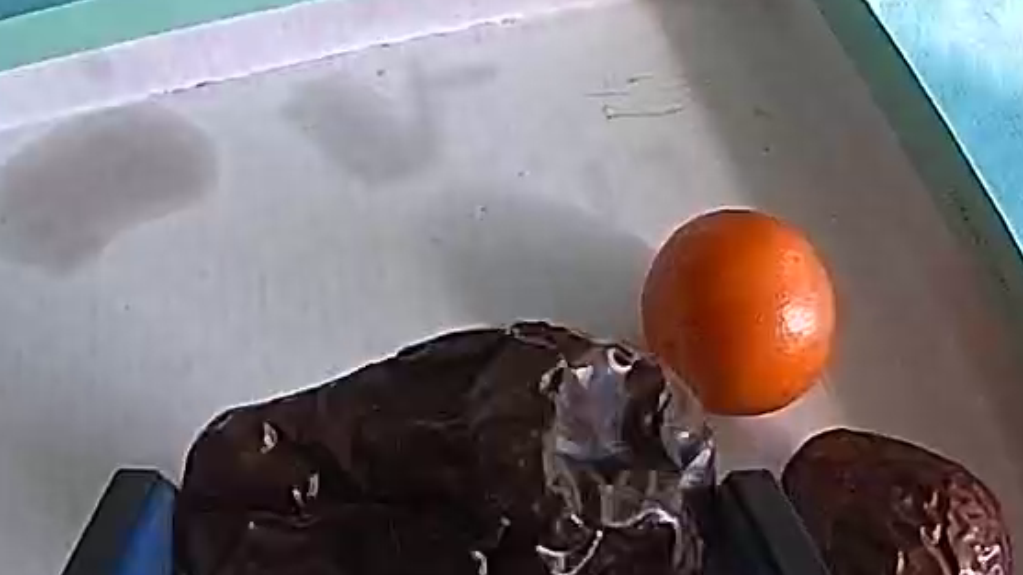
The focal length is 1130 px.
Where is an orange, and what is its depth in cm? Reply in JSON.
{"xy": [739, 298], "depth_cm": 17.9}
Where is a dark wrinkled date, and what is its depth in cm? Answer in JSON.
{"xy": [474, 504], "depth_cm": 10.0}
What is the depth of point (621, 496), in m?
0.100
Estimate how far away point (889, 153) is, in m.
0.220
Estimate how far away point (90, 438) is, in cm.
21.2
